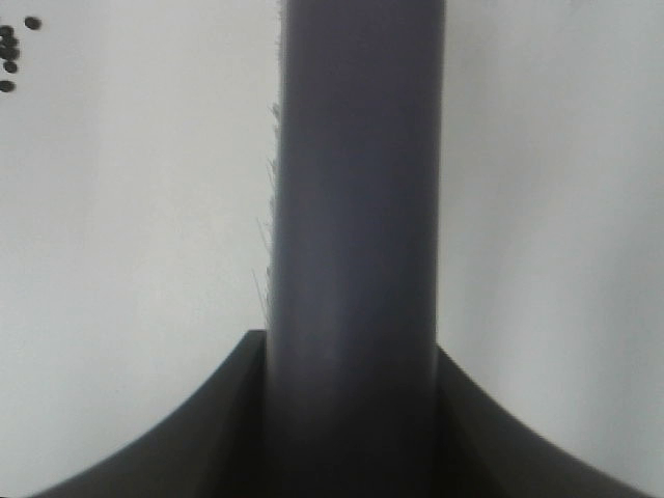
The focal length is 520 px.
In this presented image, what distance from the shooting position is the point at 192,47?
33.0 cm

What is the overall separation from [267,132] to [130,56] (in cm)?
9.8

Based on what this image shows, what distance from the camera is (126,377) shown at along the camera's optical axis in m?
0.345

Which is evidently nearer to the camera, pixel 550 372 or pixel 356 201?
pixel 356 201

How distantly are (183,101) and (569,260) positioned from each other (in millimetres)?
266

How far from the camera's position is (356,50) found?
87 mm

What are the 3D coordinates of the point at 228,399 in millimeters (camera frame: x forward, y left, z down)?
(85, 17, 27)

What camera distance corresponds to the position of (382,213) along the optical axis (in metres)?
0.086

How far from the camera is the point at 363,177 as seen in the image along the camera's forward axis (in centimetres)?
8.6

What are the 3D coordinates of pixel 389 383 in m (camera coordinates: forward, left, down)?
(0.086, -0.009, 0.025)

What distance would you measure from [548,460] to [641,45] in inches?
13.19

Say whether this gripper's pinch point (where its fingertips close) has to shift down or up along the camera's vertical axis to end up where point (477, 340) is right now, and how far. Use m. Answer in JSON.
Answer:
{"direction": "down", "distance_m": 0.040}

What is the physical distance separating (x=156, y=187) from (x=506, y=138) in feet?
0.740

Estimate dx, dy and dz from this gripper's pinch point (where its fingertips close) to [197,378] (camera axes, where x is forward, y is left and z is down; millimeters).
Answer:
(224, 89, 66)

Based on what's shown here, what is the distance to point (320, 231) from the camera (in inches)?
3.40

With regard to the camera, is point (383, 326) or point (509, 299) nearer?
point (383, 326)

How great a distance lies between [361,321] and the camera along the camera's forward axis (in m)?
0.085

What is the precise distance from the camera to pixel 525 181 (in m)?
0.330

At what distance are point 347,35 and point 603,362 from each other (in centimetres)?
32.5

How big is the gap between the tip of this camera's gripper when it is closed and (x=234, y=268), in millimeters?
227

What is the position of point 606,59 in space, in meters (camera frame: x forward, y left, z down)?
(0.325, -0.170, -0.106)

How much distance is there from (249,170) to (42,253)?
5.74 inches

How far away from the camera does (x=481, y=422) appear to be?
0.079 m

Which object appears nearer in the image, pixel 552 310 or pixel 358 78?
pixel 358 78

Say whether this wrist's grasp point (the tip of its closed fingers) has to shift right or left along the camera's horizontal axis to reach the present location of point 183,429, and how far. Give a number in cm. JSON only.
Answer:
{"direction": "left", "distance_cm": 2.2}
